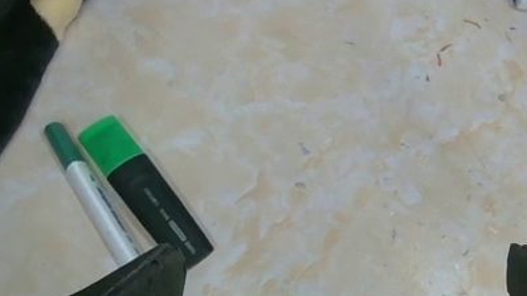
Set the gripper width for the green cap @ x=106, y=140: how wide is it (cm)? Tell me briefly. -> Somewhere near 2.6 cm.
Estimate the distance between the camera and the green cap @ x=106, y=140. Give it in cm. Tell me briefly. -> Approximately 34.2 cm.
